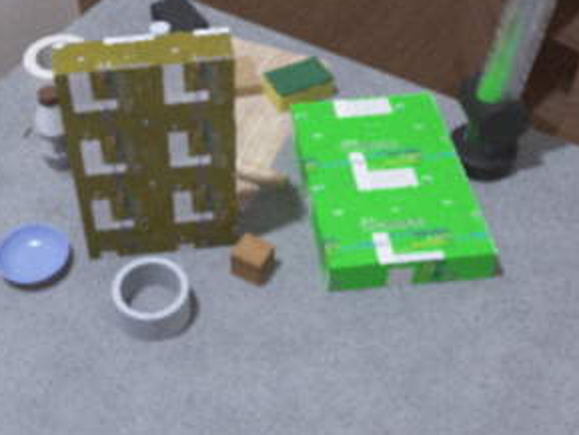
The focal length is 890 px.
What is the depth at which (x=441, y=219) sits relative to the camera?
1163mm

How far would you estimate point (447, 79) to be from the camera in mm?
2792

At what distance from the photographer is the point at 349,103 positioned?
1.302 meters

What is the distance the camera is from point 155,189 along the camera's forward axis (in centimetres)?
107.9

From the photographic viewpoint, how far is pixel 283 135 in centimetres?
132.7

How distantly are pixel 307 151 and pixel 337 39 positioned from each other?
5.746 ft

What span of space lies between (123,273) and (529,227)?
0.540 meters

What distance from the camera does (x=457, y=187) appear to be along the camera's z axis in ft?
3.938

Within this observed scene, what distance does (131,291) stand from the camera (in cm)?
112.4

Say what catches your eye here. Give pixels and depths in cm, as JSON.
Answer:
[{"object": "sponge", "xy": [297, 83], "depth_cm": 134.7}, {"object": "bowl", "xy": [31, 253], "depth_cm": 115.8}, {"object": "box", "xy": [179, 15], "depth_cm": 146.2}]

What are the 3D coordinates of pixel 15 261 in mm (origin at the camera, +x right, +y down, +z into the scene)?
(-361, 59, 1148)

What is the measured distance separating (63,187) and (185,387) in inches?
14.49

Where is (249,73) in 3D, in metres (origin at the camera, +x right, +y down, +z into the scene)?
(-0.062, -0.226, 1.384)

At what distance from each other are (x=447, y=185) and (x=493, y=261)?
120mm

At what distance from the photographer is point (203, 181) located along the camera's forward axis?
3.552ft
